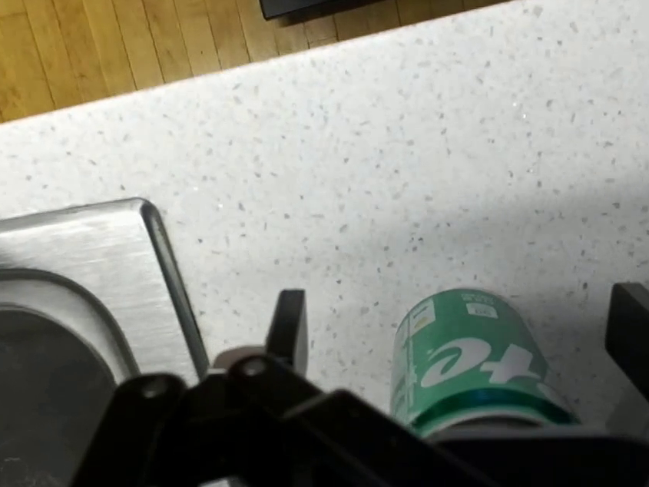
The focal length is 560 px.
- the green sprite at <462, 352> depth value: 17 cm.
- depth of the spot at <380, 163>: 23 cm.
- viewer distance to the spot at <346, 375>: 24 cm.
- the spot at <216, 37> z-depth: 106 cm.
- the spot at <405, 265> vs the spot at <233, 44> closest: The spot at <405, 265>.
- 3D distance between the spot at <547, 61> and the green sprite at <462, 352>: 12 cm.
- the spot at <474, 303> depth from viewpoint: 21 cm.
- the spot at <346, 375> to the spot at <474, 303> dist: 7 cm.
